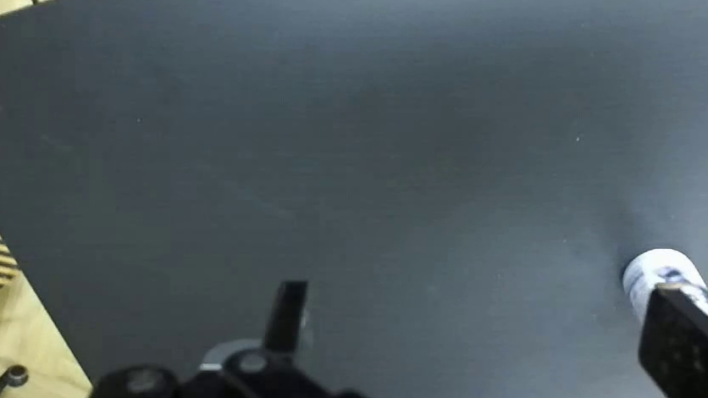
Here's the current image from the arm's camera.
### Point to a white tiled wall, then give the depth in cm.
not in view

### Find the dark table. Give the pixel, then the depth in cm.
327,141, 55.1cm

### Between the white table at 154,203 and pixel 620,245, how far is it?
not in view

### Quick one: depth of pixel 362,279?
60.7cm

